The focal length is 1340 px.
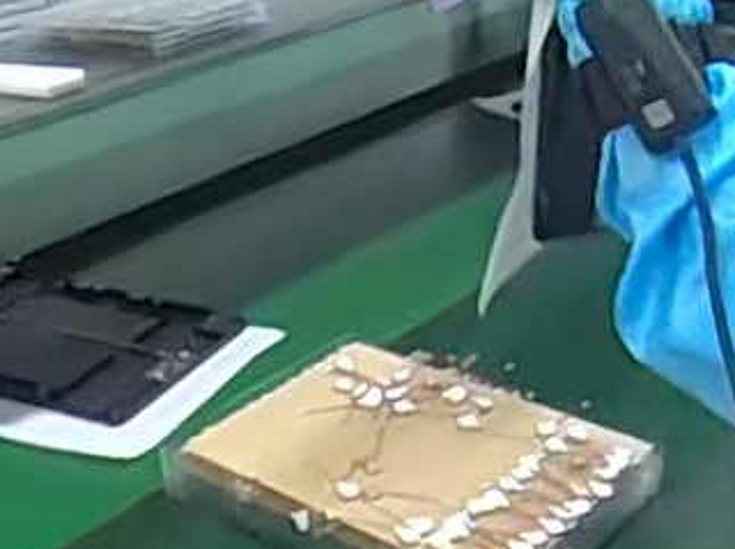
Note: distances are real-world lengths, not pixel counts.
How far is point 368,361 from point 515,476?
0.15 meters

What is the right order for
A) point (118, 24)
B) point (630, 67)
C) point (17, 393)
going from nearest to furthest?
point (630, 67) → point (17, 393) → point (118, 24)

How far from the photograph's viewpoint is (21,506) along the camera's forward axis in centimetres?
73.0

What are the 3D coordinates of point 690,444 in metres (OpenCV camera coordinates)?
(0.184, 0.097, 0.772)

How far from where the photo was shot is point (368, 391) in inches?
30.38

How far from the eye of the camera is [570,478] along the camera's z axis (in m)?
0.68

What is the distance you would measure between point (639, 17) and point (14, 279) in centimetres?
59.2

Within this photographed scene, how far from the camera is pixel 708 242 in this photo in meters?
0.58

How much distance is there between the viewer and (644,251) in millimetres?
609

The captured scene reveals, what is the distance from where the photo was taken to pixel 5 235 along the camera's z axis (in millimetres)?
1622

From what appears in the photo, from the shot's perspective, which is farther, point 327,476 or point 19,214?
point 19,214

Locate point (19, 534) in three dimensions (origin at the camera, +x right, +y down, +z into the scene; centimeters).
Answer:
(-18.3, 13.7, 70.5)

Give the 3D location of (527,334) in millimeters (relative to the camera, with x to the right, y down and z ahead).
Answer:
(107, 40, 905)

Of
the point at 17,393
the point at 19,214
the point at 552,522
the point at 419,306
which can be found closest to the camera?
the point at 552,522

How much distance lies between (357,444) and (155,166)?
3.372 ft

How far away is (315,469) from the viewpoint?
2.275 ft

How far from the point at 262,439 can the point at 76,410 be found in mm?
169

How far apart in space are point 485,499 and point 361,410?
0.369 feet

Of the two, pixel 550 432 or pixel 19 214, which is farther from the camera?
pixel 19 214

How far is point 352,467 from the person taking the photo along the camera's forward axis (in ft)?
2.29

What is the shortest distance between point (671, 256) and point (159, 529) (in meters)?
0.30

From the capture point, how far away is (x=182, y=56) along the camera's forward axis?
1862 mm

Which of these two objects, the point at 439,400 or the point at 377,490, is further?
the point at 439,400
